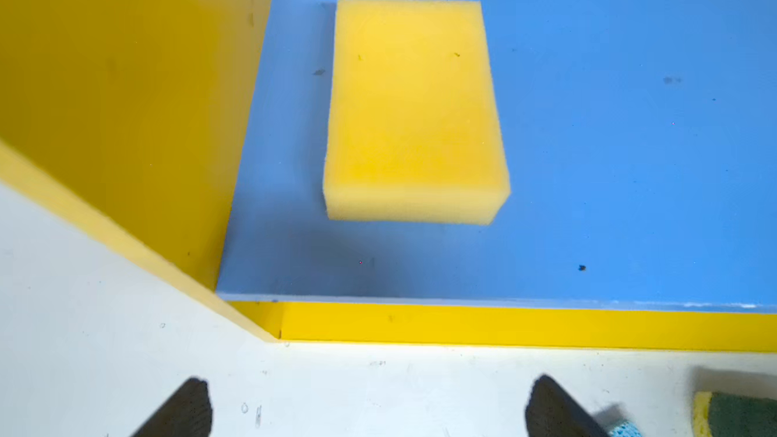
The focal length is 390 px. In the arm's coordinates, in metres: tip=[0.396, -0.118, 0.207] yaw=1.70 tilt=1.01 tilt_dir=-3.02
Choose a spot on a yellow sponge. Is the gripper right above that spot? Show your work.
Yellow sponge: pixel (412, 113)
Spot straight below the gripper: (362, 411)
Offset right in the image ≈ 0.021 m
Offset up in the image ≈ 0.097 m
Image right, in the arm's axes = (cos(yaw), sin(yaw)) = (cos(1.70), sin(1.70)) = (-0.129, 0.992)
Image up, in the arm's axes = (-sin(yaw), cos(yaw)) = (-0.992, -0.129)
Move = offset right × image right + offset up × image up = 0.021 × (-0.129, 0.992) + 0.097 × (-0.992, -0.129) = (-0.099, 0.008) m
Goal = tip + move = (0.396, -0.118) + (-0.099, 0.008) = (0.297, -0.110) m
Distance to move = √((-0.099)² + 0.008²) = 0.099 m
Lined up (within 0.02 m)? 0.099 ≥ 0.02, so no
